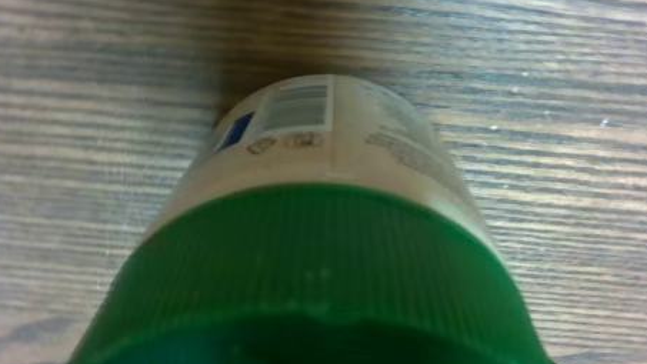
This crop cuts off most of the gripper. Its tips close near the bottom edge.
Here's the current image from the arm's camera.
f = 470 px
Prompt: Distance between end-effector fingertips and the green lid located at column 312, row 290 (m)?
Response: 0.05 m.

